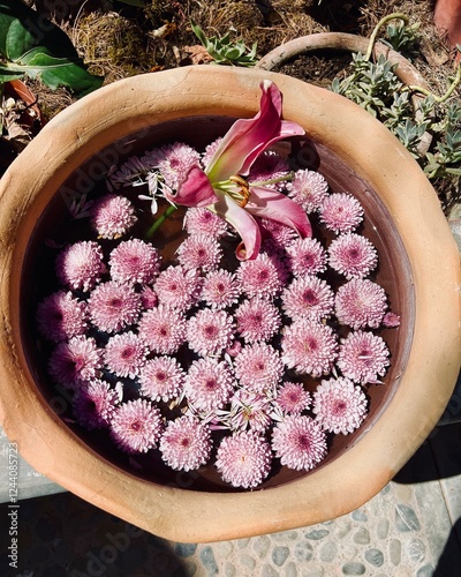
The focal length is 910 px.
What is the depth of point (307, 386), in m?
0.86
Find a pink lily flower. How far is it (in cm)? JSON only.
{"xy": [234, 184], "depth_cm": 80.7}
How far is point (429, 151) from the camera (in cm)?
113.0
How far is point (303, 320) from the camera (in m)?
0.85
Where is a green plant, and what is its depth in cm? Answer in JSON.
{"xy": [226, 49], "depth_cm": 104.3}
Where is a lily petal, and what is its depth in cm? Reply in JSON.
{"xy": [251, 136], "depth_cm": 78.6}
